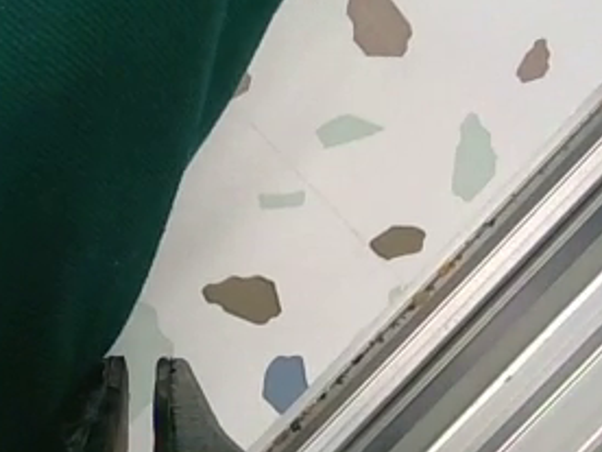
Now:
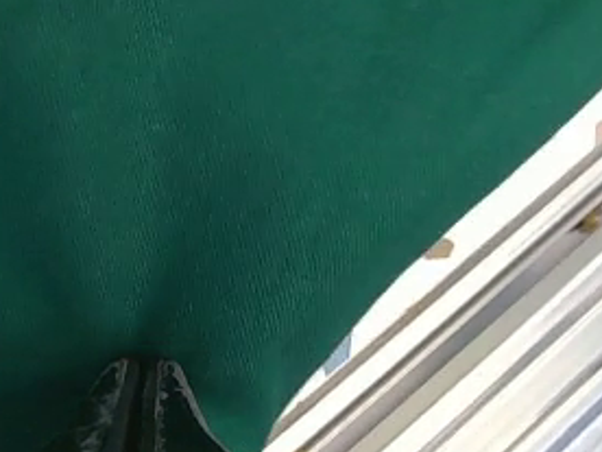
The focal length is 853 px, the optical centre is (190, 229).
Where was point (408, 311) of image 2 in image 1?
[378, 318]
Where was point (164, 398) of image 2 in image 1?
on the gripper
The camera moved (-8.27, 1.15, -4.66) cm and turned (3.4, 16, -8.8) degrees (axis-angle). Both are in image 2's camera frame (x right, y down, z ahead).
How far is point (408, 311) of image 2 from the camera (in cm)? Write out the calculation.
In image 1: (378, 318)
Lens distortion: small
Without the rotation = (378, 318) rotated by (-3.4, -16, 8.8) degrees = (119, 377)
Parallax in x = 119 - 408 = -289 px
Pixels from centre = 119 - 190 = -71 px
Depth = (focal length * move right - pixels from centre * move ahead) / parallax = (853 * (-8.27) - (-71) * (-4.66)) / (-289) = (-7054.31 - 330.86) / (-289) = -7385.17 / (-289) = 25.6 cm
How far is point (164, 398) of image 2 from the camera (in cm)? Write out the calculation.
In image 1: it moves with the camera, so can't triangulate
Depth by eye ≈ 12.1 cm
